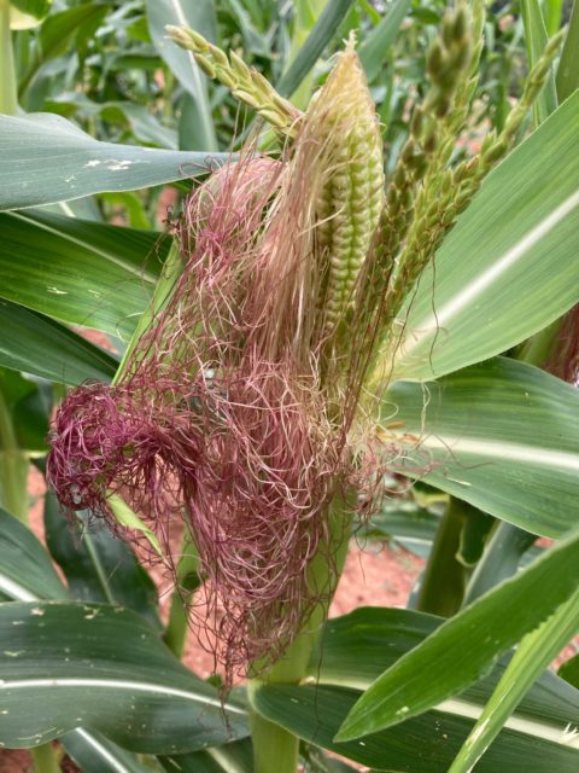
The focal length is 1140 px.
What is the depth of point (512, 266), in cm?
53.7
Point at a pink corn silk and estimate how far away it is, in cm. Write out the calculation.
Location: (221, 416)
Edge pixels: (228, 166), (228, 680)
Apparent span = 680 - 166 = 514 px
Actual span ≈ 22.9 cm
Distance from the camera = focal length · actual span / apparent span = 1140 · 22.9 / 514 = 50.8 cm
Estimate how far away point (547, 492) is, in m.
0.51
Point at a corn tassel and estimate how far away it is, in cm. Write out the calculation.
Location: (239, 80)
Edge pixels: (168, 24), (297, 126)
Apparent span = √((297 - 168)² + (126 - 24)²) = 164 px
Actual span ≈ 6.5 cm
Distance from the camera = focal length · actual span / apparent span = 1140 · 6.5 / 164 = 45.2 cm
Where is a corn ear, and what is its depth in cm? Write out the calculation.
Location: (345, 182)
Edge pixels: (331, 337), (352, 40)
Apparent span = √((352 - 331)² + (337 - 40)²) = 298 px
Actual span ≈ 12.0 cm
Distance from the camera = focal length · actual span / apparent span = 1140 · 12.0 / 298 = 45.9 cm
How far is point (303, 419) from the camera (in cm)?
49.3
